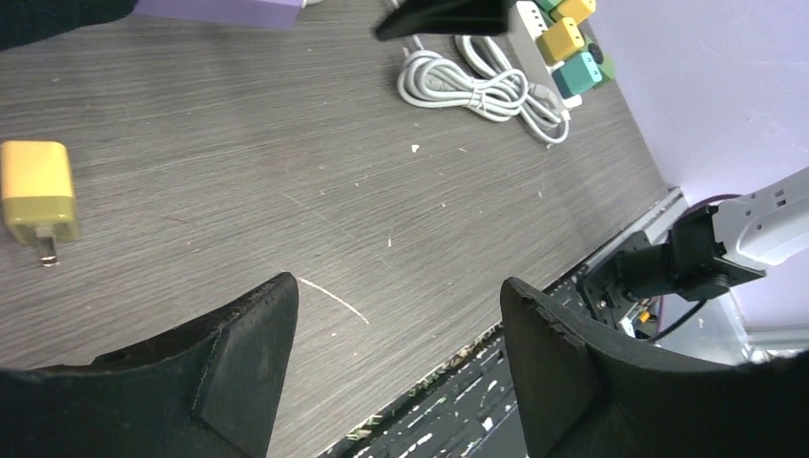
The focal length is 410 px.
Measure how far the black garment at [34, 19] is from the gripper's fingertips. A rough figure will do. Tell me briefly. Looks like 279 mm.
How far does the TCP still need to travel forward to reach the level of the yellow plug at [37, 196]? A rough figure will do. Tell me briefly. 61 mm in the pointing direction.
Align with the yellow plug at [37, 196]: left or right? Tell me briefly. It's left for the yellow plug at [37, 196].
